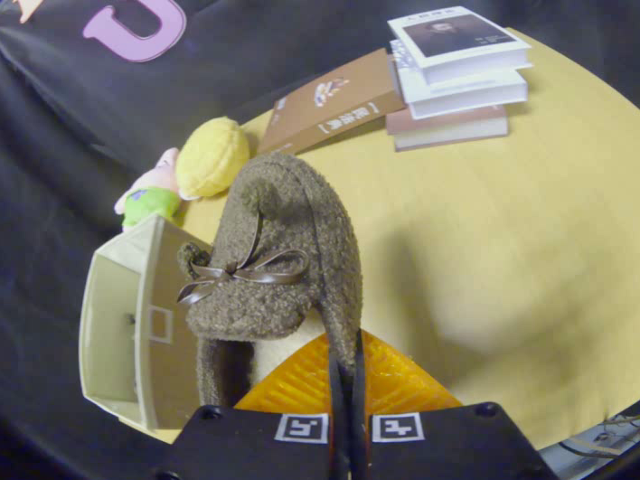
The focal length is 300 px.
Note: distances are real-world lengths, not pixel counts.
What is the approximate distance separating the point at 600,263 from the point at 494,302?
0.132m

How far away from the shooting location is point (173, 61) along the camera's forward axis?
0.612 metres

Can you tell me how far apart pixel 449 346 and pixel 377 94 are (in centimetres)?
37.9

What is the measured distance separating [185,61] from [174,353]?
0.815 m

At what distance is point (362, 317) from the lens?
0.322 meters

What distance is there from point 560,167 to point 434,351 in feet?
0.947

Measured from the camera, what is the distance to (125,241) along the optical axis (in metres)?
0.346

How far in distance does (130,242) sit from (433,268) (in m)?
0.385

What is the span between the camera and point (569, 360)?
0.625 feet

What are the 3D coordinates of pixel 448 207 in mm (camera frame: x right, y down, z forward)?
(151, -43, 324)

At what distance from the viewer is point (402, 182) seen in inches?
14.64

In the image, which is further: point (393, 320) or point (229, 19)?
point (229, 19)

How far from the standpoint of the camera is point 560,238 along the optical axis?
23.9 centimetres

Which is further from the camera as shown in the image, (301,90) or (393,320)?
(301,90)

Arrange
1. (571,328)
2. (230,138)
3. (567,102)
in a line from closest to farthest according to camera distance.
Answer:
(571,328), (567,102), (230,138)

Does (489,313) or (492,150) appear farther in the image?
(492,150)

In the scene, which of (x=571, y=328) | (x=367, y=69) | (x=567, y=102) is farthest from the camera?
(x=367, y=69)

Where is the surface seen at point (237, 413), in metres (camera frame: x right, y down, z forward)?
(-0.026, 0.060, 0.073)

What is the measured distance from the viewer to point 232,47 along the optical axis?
0.602 meters

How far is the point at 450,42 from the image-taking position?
0.303 m

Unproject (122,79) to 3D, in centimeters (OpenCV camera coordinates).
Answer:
(-62.5, -53.5, 61.8)

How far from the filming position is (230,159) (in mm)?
498

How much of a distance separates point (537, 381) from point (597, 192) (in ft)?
0.825
